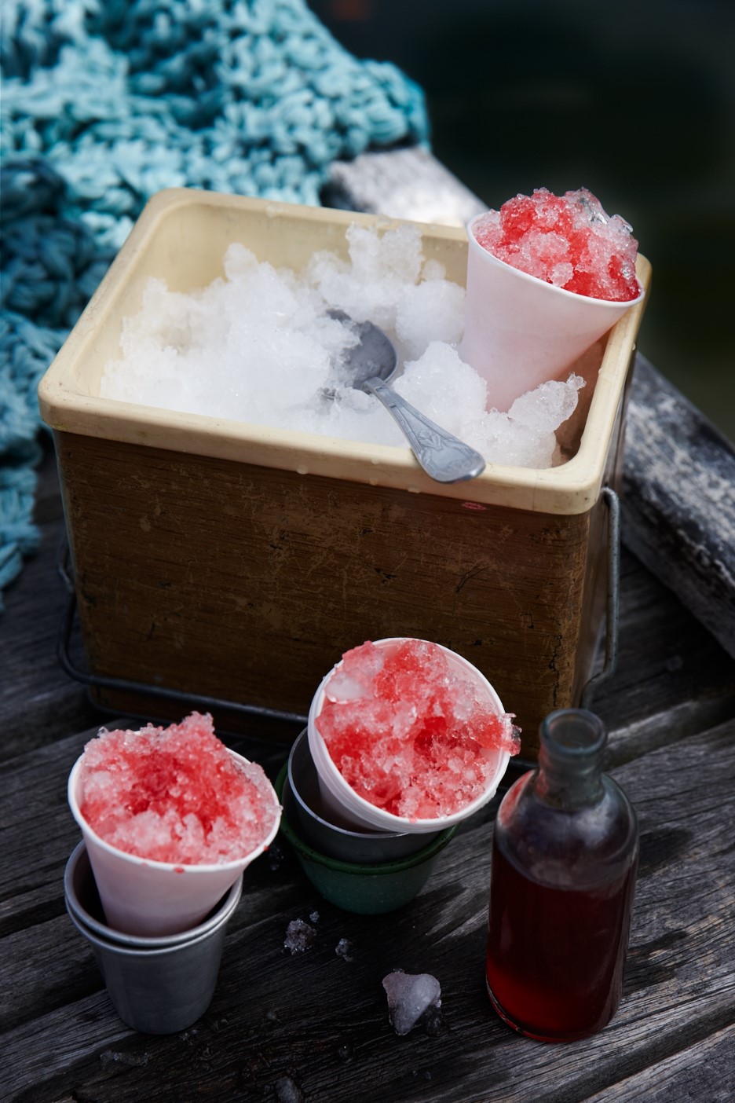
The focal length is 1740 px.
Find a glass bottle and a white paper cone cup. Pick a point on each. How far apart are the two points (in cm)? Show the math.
Glass bottle: pixel (562, 887), depth ≈ 81.9 cm
White paper cone cup: pixel (158, 881), depth ≈ 80.2 cm
Gap across the image ≈ 18.9 cm
Depth gap = 81.9 - 80.2 = 1.7 cm
Distance = √(gap across the image² + depth gap²) = √(18.9² + 1.7²) = 19.0 cm
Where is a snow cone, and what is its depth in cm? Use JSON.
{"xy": [543, 289], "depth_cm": 90.3}
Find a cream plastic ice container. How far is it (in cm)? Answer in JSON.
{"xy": [312, 511], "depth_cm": 92.3}
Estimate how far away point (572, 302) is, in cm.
90.6
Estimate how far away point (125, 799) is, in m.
0.83
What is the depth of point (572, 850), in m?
0.82
